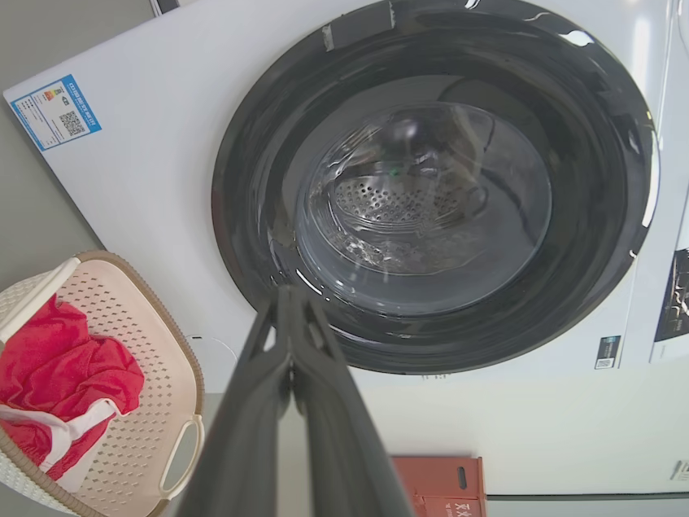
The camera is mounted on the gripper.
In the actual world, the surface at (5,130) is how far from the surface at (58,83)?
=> About 12.2 centimeters.
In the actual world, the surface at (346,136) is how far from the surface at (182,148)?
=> About 21.2 centimeters.
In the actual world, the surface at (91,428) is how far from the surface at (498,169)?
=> About 58.4 centimeters.
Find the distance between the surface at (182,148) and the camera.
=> About 50.2 centimeters.
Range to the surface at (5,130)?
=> About 50.6 centimeters.
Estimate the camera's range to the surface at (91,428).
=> About 44.4 centimeters.
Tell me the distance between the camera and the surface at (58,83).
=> About 47.5 centimeters.
